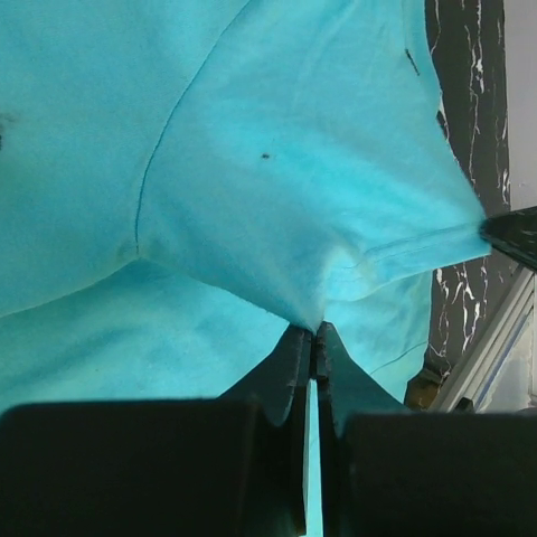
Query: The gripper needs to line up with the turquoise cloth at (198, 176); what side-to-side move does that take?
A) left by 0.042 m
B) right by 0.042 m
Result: A)
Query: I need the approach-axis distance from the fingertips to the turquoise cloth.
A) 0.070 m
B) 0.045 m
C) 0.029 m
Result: B)
